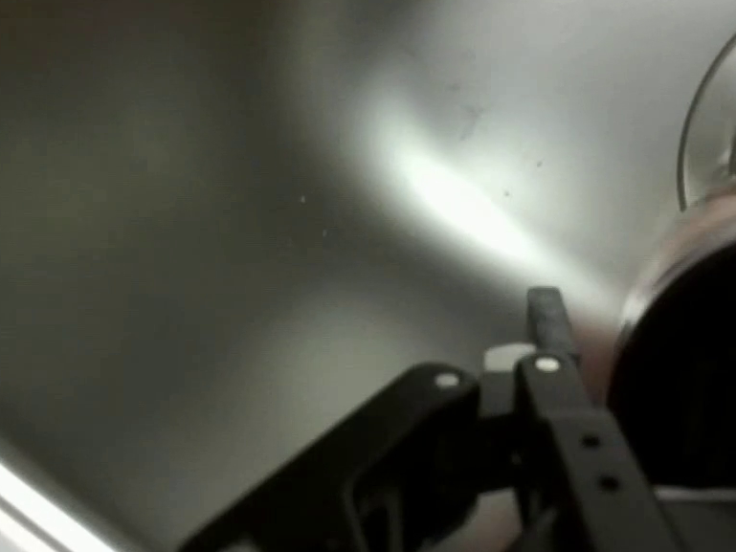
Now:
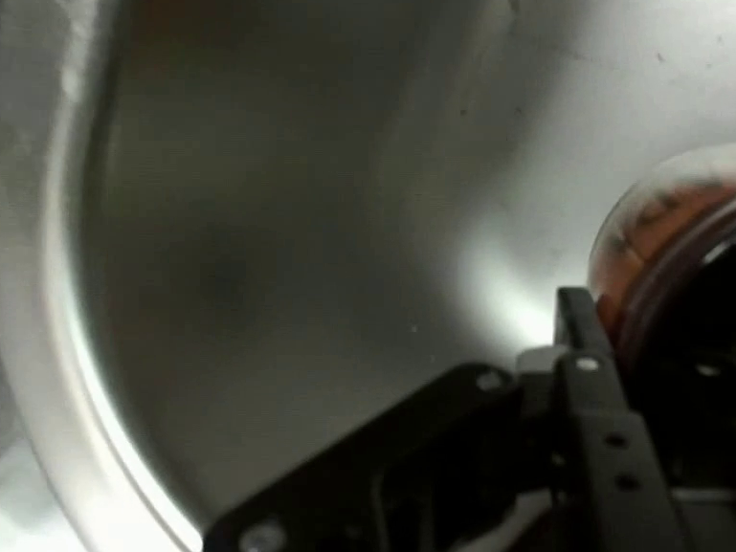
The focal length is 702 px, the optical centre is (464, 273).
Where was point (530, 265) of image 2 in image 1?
[445, 130]
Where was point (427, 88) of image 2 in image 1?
out of view
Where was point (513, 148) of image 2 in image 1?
out of view
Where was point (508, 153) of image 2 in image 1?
out of view
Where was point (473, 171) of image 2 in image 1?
[377, 12]
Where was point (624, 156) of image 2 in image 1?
out of view
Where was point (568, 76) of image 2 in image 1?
out of view
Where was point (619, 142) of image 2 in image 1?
out of view
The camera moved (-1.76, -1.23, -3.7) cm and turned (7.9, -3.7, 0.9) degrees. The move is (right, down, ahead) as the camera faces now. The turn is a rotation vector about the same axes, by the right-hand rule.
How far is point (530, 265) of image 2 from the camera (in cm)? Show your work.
Same point in image 1: (445, 130)
Lens distortion: small
With the camera's turn undone = (445, 130) rotated by (-7.9, 3.7, -0.9) degrees = (489, 229)
Shift in x = 489 − 530 = -41 px
Pixels from centre = 489 − 464 = 25 px
Depth = (focal length × move right − pixels from centre × move ahead) ÷ shift = (702 × (-1.76) − 25 × (-3.7)) ÷ (-41) = (-1235.52 − (-92.5)) ÷ (-41) = -1143.02 ÷ (-41) = 27.9 cm
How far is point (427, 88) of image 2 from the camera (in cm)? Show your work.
Same point in image 1: out of view, so can't triangulate
Depth ≈ 27.1 cm
